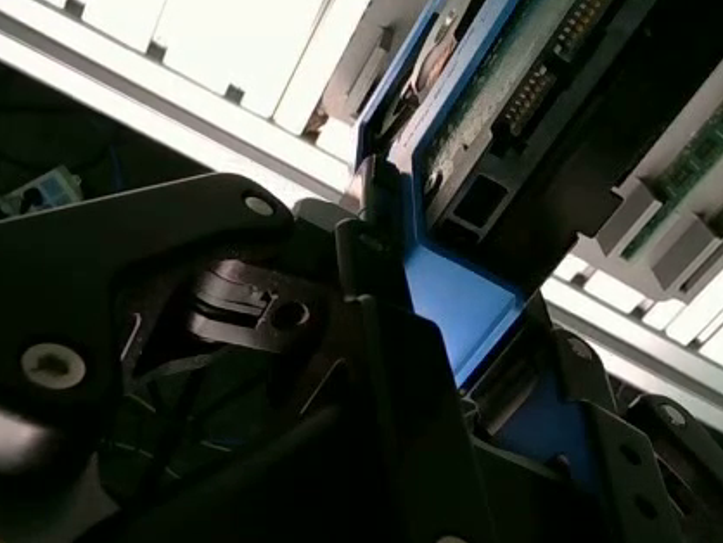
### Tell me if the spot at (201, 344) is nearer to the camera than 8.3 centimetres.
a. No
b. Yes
a

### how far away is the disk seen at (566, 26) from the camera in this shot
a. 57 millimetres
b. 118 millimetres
b

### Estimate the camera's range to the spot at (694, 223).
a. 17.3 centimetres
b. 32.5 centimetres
b

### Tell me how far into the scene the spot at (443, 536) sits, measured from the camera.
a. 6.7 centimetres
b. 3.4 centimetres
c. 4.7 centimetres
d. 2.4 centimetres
a

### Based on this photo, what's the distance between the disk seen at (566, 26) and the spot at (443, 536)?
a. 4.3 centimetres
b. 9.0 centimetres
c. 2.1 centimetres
b

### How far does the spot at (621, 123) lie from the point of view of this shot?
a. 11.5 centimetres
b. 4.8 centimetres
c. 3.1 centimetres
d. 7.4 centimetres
a

